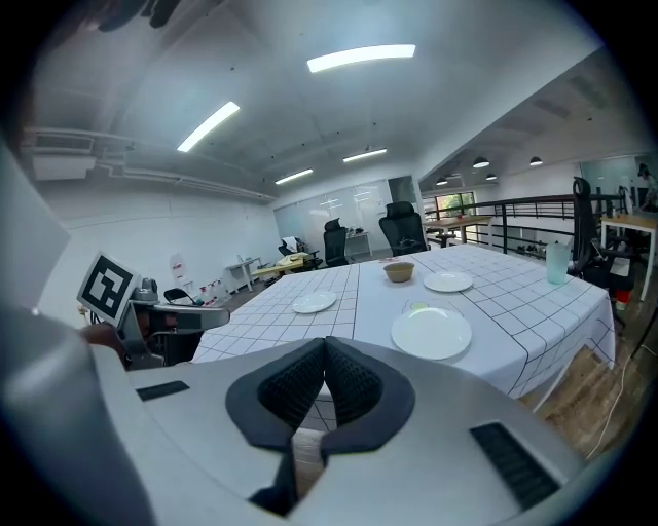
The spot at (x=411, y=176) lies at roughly four hundred fifty-five centimetres from the camera.
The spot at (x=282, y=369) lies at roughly seven centimetres from the camera.
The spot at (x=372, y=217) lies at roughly five hundred sixteen centimetres from the camera.
